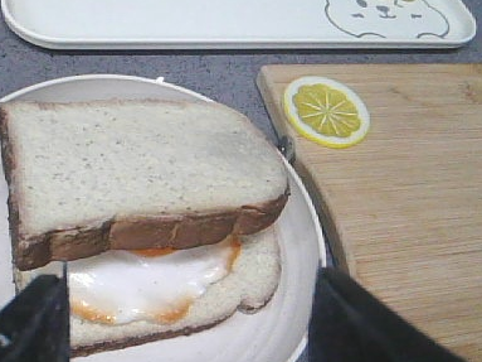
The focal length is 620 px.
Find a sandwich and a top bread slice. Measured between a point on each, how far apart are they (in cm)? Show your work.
Sandwich: pixel (156, 197), depth: about 28.2 cm
Top bread slice: pixel (106, 174), depth: about 28.7 cm
Gap in the image plane: about 2.6 cm
Depth gap = 28.7 - 28.2 = 0.5 cm
Total distance = sqrt(gap in the image plane^2 + depth gap^2) = sqrt(2.6^2 + 0.5^2) = 2.6 cm
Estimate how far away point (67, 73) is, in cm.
38.9
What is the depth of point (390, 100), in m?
0.419
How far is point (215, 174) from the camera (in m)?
0.306
